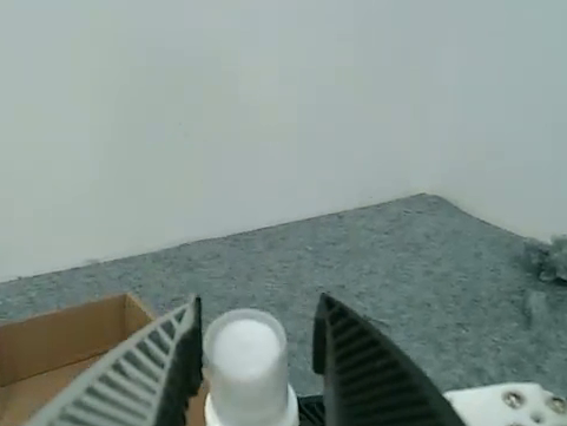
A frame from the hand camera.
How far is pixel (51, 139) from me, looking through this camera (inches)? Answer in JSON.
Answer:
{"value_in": 18.5}
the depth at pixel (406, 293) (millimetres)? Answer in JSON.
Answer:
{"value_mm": 550}
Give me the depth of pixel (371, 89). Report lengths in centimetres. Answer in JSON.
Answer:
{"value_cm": 69.0}
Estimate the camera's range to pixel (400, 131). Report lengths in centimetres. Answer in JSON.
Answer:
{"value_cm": 75.8}
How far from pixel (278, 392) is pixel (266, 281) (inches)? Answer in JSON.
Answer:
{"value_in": 16.4}
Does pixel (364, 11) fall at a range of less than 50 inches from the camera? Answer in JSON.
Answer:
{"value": true}
